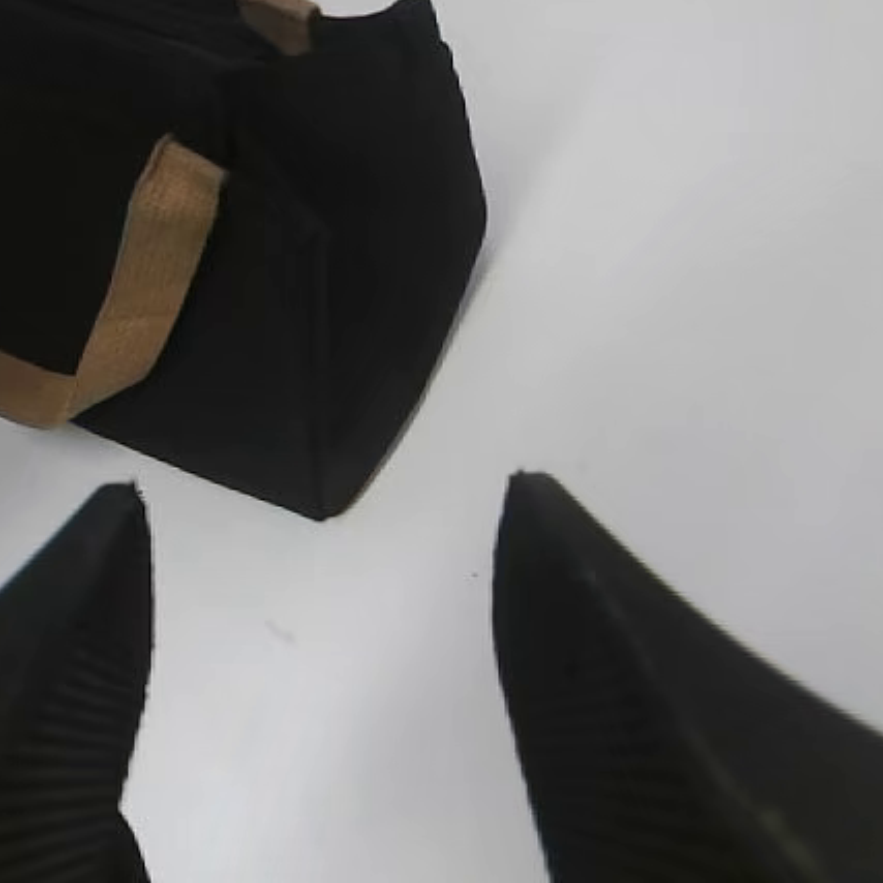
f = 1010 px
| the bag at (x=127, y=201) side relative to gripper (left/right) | Left |
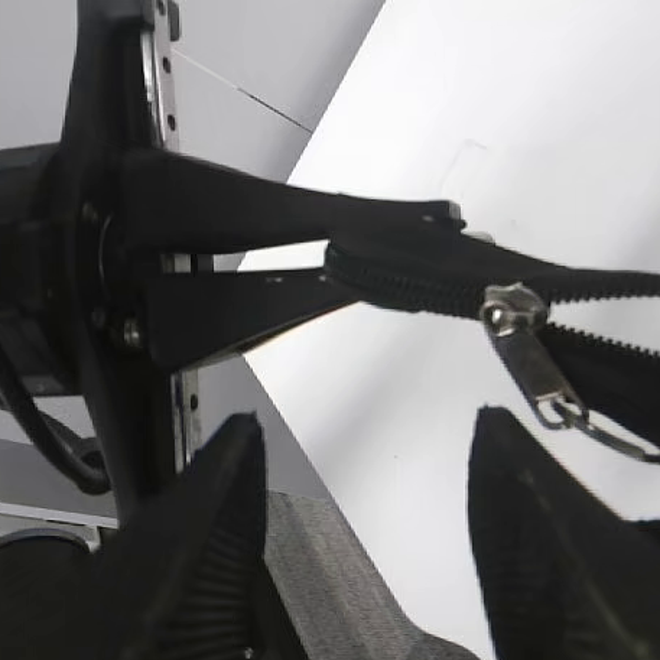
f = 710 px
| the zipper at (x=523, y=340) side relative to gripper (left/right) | Right |
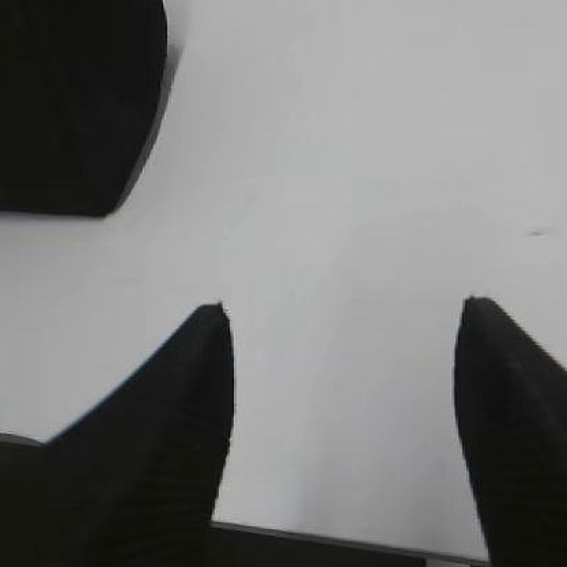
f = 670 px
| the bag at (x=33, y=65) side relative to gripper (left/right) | Left |
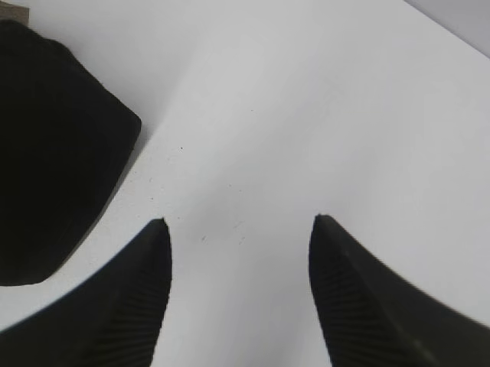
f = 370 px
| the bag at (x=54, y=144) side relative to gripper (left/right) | Left |
